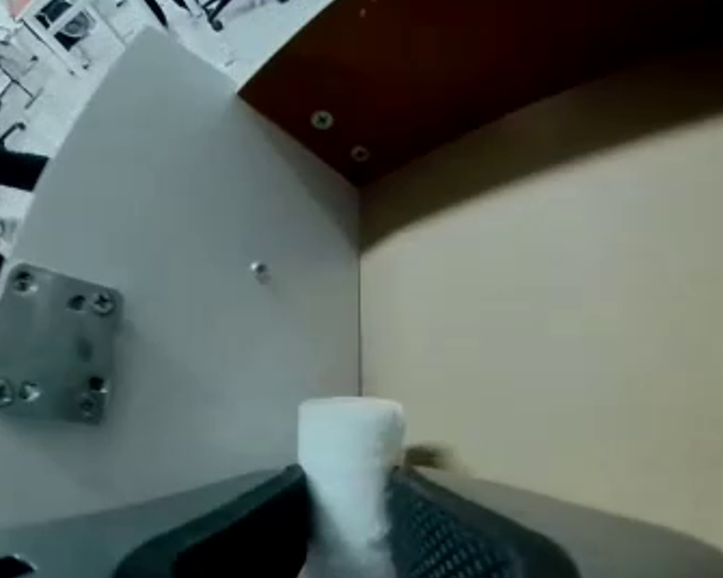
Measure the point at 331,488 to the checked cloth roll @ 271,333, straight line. checked cloth roll not found
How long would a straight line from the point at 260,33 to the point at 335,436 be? 193.6 cm
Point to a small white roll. 352,464
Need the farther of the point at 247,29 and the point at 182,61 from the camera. the point at 247,29
